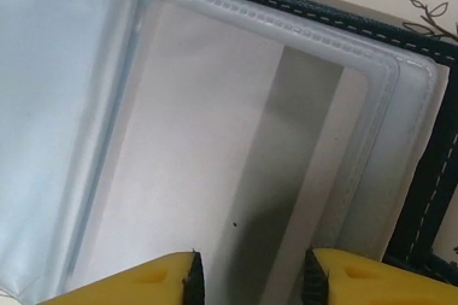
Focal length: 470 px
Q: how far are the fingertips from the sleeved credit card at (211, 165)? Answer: Estimated at 24 millimetres.
